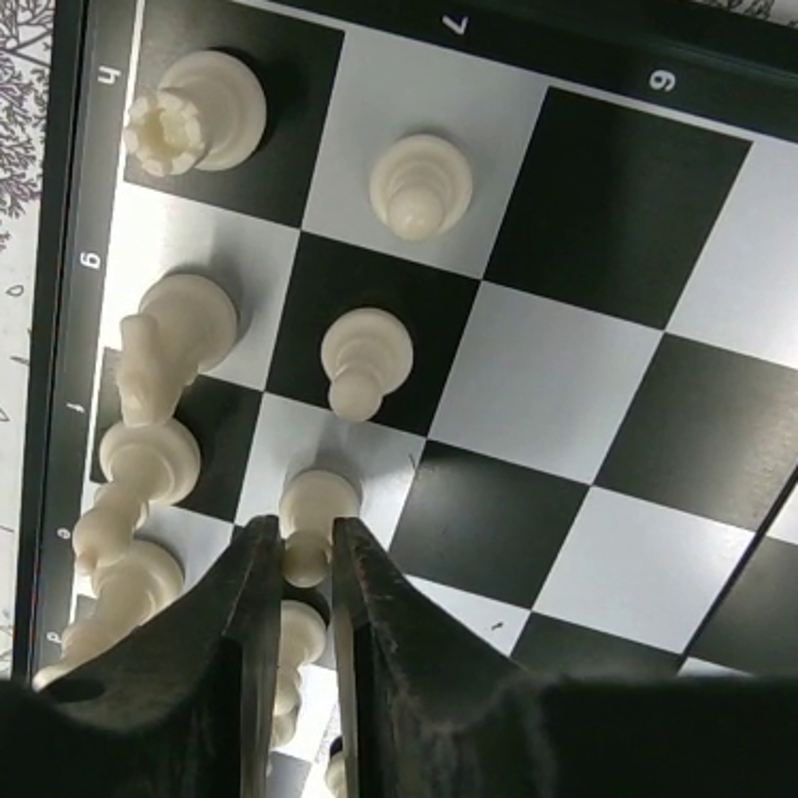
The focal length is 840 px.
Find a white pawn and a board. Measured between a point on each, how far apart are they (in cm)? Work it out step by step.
White pawn: pixel (367, 347), depth ≈ 14.0 cm
Board: pixel (677, 443), depth ≈ 14.7 cm
Difference across the image ≈ 5.8 cm
Depth difference = 14.7 - 14.0 = 0.7 cm
Total distance = √(difference across the image² + depth difference²) = √(5.8² + 0.7²) = 5.8 cm
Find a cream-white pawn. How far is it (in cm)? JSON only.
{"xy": [181, 333], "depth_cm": 13.6}
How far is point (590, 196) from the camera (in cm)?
13.0
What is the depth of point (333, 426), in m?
0.158
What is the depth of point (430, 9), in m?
0.122
